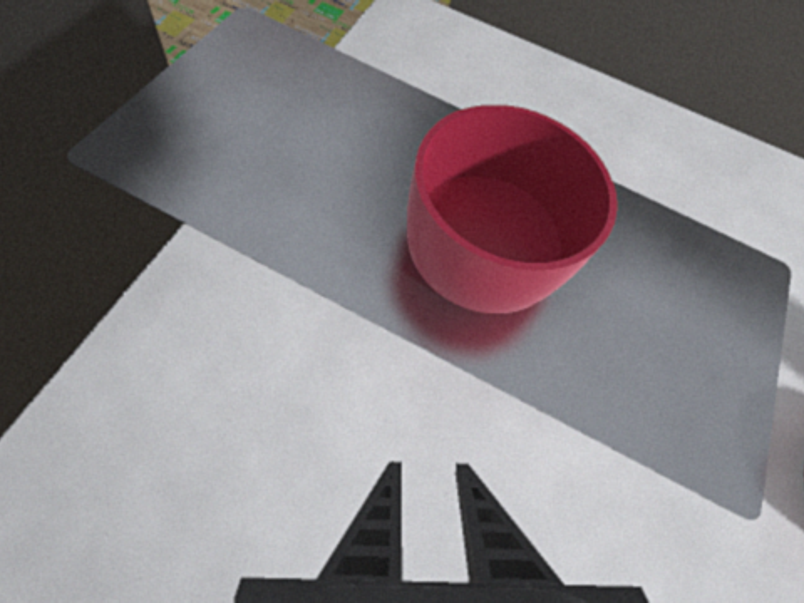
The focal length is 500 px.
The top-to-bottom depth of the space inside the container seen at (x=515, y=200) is 59 millimetres.
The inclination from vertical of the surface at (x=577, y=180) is 2 degrees.
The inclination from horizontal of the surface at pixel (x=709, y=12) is 90 degrees.
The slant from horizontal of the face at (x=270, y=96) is 0 degrees.
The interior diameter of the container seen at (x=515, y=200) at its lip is 112 millimetres.
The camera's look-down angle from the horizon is 63 degrees.
